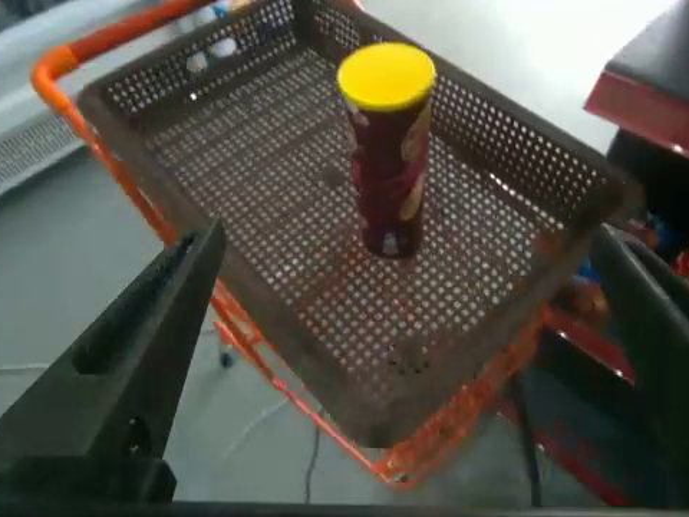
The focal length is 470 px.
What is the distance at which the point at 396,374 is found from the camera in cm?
42.4

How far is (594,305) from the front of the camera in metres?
0.68

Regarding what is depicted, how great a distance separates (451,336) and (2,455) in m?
0.40

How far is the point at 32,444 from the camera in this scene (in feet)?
0.22

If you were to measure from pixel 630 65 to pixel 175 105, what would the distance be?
52.6cm

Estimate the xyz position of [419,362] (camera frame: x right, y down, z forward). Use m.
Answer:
(0.070, 0.096, 0.428)

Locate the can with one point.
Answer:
(389, 158)

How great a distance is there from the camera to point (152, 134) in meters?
0.61

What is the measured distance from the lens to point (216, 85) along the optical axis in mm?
638

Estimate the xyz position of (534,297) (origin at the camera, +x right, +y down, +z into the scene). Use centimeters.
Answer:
(15.4, 3.2, 37.0)

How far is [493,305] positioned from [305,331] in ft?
0.61

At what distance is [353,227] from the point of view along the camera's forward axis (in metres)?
0.51

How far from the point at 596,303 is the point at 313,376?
507mm

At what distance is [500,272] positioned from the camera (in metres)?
0.47

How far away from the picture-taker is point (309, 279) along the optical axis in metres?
0.48

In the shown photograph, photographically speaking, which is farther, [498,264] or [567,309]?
[567,309]
